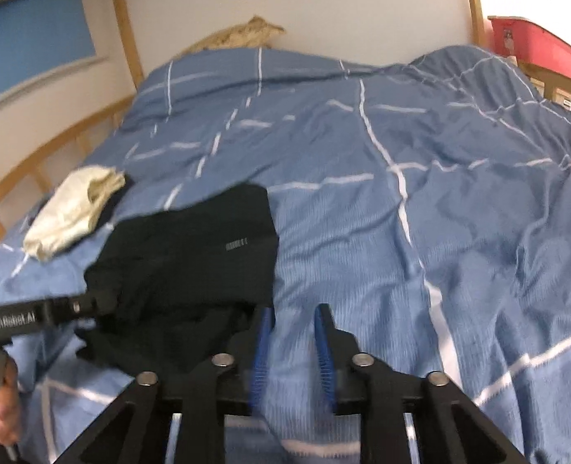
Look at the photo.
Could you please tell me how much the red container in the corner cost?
Can't tell from the photo.
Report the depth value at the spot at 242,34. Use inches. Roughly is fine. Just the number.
30
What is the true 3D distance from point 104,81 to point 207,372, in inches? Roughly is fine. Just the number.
63
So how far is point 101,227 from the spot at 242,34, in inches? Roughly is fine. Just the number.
34
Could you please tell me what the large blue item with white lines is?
It is a bed cover, such as a duvet.
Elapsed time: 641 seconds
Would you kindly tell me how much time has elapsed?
The elapsed time is 641 seconds.
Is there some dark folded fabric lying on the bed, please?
Yes, there is.
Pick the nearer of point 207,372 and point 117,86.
point 207,372
